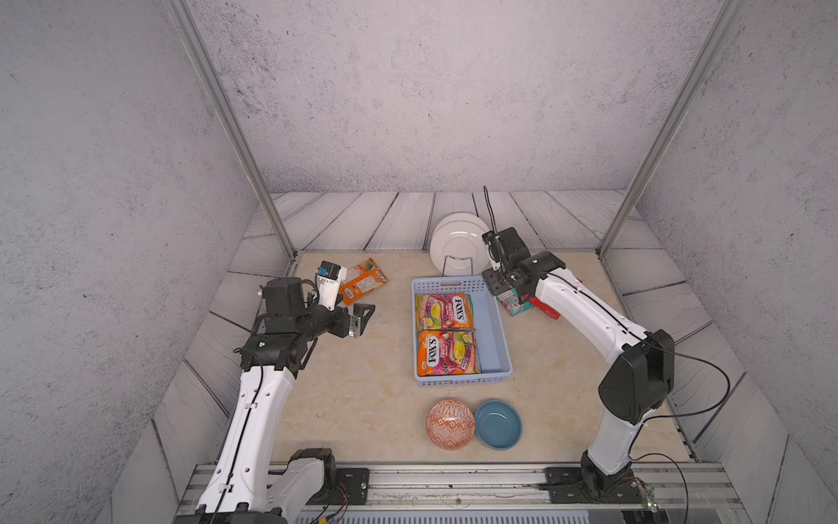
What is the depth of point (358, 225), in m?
1.18
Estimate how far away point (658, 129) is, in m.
0.92
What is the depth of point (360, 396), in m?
0.89
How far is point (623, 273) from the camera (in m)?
1.15
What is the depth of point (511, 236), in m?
0.67
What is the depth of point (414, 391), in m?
0.90
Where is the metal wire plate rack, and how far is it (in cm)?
(448, 256), 104.3 cm
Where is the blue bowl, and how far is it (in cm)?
(498, 424), 82.7 cm
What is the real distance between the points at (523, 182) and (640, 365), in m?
0.72
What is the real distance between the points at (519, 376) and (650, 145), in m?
0.77
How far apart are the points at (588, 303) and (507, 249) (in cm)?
18.9
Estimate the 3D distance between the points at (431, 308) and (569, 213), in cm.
58.6
